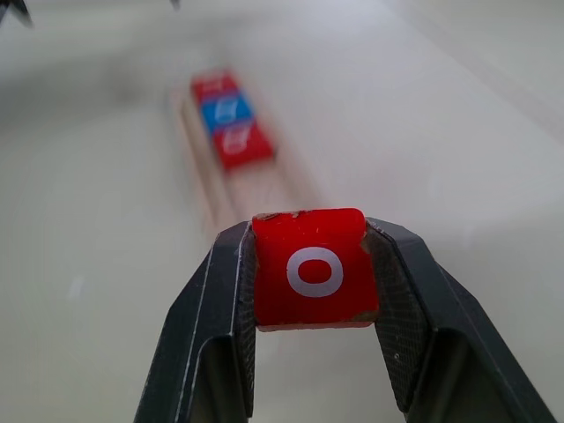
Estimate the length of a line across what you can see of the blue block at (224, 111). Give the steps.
True size ≈ 3.1 cm
Endpoints: (203, 120), (247, 102)
Size in pixels = √((247 − 203)² + (120 − 102)²) = 48 px
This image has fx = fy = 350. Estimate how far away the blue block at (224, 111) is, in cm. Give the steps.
Depth = focal length × true size / size in pixels = 350 × 3.1 / 48 = 22.6 cm
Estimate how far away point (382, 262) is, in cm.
8.2
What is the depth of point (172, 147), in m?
0.213
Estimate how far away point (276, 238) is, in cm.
9.6
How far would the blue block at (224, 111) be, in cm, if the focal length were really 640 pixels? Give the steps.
Depth = focal length × true size / size in pixels = 640 × 3.1 / 48 = 41.3 cm
